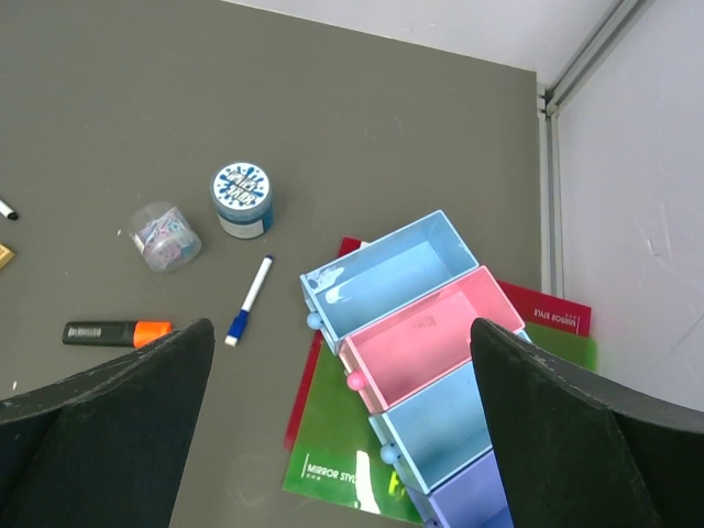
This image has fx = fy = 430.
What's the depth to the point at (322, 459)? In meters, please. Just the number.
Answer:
0.433
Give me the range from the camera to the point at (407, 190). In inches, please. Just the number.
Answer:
22.4
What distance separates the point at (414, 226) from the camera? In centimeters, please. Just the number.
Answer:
46.2
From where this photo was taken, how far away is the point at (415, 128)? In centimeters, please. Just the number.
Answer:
60.8
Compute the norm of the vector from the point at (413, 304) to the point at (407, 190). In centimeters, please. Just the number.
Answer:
20.1
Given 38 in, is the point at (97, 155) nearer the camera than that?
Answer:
Yep
